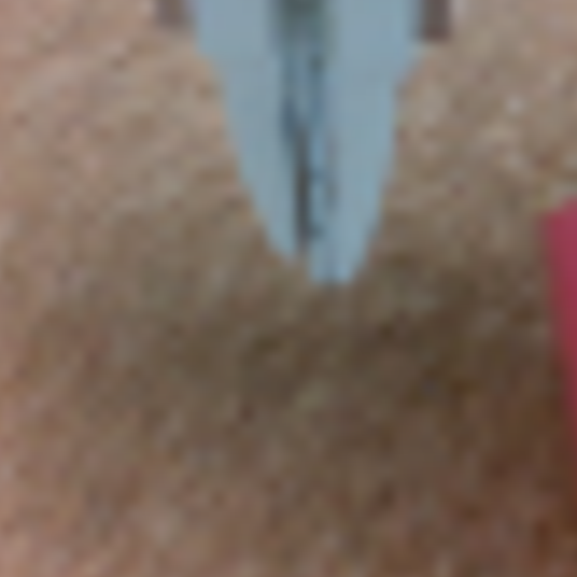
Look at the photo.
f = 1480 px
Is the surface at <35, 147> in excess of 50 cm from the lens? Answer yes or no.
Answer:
no
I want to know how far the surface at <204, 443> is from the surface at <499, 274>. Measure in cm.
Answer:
4.7
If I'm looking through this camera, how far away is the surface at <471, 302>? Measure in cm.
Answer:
20.5
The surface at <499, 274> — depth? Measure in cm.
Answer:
20.7
